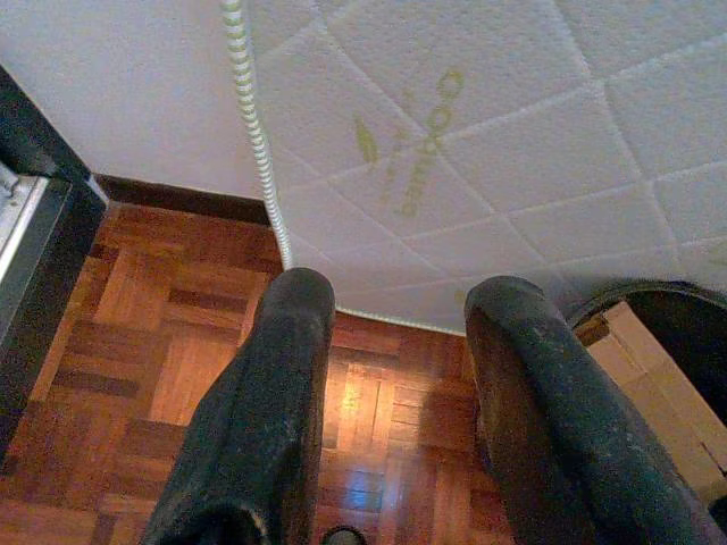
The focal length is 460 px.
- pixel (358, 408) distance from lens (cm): 68.4
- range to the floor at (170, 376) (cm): 67.5
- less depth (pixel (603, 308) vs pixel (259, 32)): pixel (259, 32)
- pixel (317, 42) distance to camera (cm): 23.6
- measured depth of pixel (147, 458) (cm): 63.2
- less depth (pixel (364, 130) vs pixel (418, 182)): pixel (364, 130)
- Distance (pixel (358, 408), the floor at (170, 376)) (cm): 27.9
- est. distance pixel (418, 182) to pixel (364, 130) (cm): 6.6
